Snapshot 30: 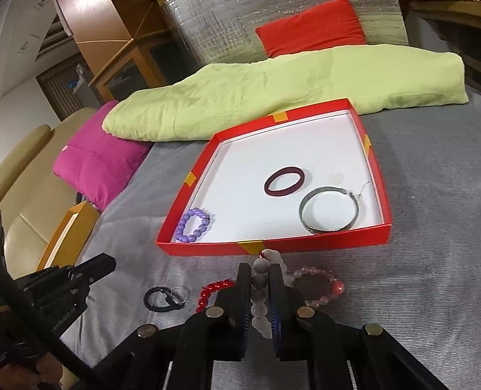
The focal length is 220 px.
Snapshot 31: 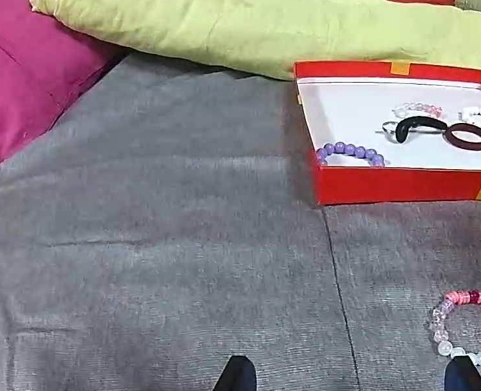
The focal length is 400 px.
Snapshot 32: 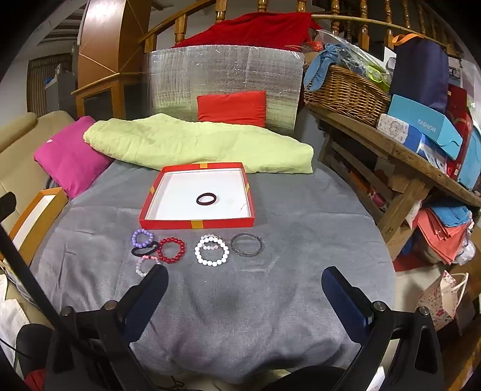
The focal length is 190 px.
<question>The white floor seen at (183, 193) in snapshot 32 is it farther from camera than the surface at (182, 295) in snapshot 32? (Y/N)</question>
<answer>Y</answer>
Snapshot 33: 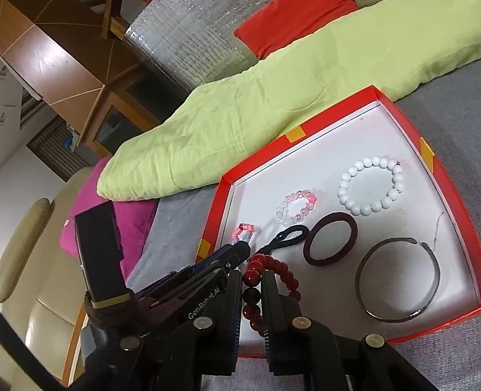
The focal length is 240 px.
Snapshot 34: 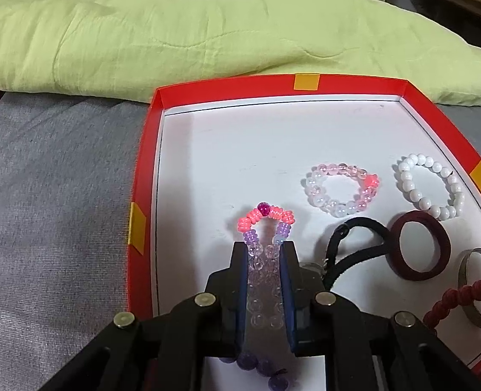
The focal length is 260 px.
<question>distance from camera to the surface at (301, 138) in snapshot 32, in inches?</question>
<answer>approximately 44.6 inches</answer>
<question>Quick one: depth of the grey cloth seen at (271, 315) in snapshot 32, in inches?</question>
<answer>approximately 10.5 inches</answer>
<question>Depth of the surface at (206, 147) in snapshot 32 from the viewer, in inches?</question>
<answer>approximately 23.7 inches</answer>
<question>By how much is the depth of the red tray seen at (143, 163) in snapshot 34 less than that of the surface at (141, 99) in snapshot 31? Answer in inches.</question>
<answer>13.0 inches</answer>
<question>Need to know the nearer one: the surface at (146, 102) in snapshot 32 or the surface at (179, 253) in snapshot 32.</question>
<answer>the surface at (179, 253) in snapshot 32</answer>
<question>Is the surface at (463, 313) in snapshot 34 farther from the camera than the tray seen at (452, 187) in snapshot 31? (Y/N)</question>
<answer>N</answer>
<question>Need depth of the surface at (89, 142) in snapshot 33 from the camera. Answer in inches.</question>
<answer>approximately 39.6 inches</answer>
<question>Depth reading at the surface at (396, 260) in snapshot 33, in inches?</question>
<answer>approximately 5.3 inches</answer>
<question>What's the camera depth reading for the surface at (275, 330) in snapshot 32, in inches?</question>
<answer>approximately 9.9 inches</answer>
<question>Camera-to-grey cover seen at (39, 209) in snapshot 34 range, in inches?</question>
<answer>approximately 6.2 inches</answer>
